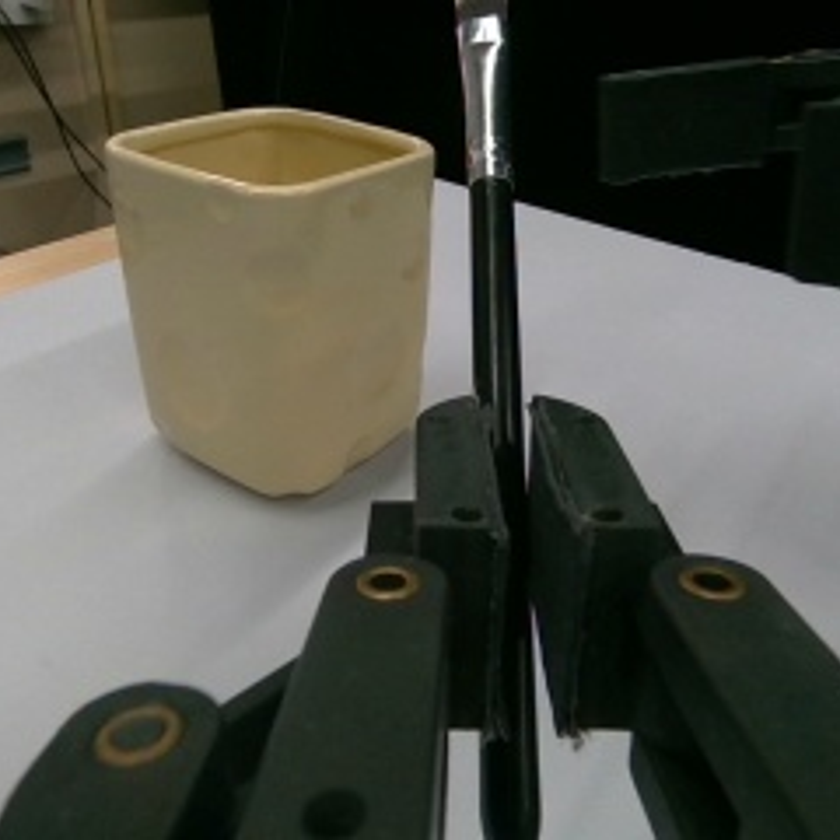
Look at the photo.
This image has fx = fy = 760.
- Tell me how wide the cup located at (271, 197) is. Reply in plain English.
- 9.5 cm or so.
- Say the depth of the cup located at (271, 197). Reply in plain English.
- 19.6 cm.
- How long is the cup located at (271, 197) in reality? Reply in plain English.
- Roughly 13.6 cm at its longest.
